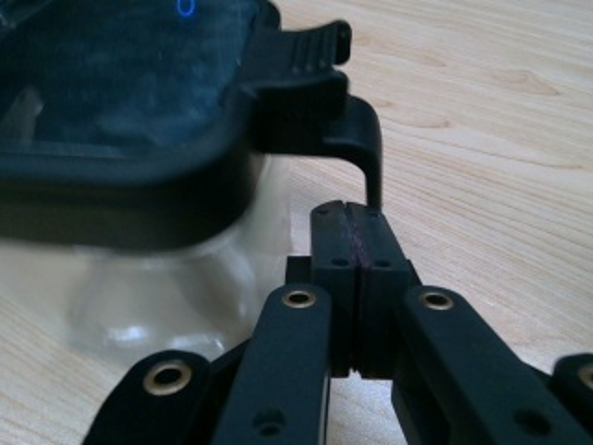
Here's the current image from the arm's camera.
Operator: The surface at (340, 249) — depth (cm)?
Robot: ~8cm
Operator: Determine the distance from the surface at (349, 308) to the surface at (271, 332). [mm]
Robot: ~21mm
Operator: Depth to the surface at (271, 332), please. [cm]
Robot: ~6cm
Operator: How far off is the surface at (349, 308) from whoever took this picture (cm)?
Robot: ~8cm
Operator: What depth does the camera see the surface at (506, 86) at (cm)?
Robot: ~23cm
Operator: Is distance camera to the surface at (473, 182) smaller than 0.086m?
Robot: Nope
